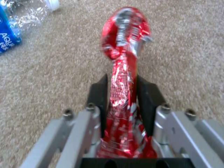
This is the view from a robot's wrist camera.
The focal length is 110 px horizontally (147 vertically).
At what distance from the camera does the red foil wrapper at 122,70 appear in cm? Roughly 10.8cm
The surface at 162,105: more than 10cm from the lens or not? No
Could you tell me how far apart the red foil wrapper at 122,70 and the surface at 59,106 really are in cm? Roughly 8.8cm
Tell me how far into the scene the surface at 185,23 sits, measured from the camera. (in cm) Roughly 17.1cm
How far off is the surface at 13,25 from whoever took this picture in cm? Roughly 19.4cm
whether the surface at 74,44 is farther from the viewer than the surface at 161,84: Yes
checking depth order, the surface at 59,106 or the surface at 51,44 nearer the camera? The surface at 59,106
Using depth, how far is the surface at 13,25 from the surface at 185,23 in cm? Roughly 28.5cm
